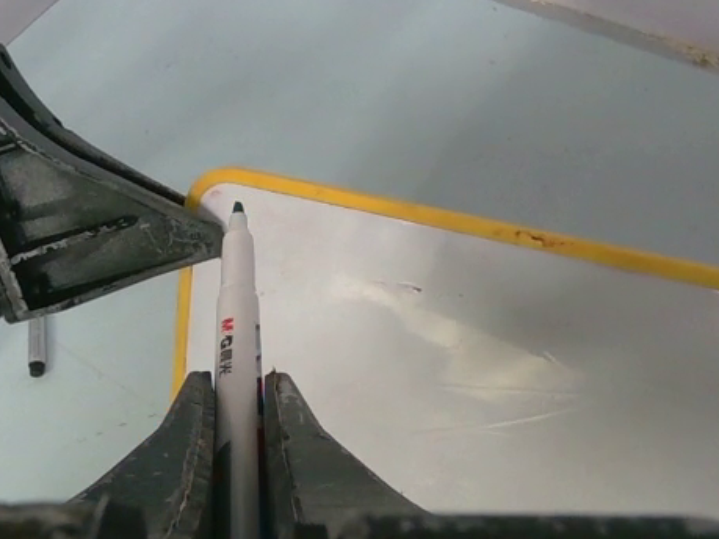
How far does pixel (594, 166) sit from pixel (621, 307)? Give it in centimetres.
about 25.2 centimetres
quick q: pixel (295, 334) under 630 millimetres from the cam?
yep
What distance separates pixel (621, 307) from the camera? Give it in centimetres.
about 22.2 centimetres
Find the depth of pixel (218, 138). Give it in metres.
about 0.496 metres
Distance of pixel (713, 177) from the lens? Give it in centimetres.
about 44.2 centimetres
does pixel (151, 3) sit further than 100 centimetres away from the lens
nope
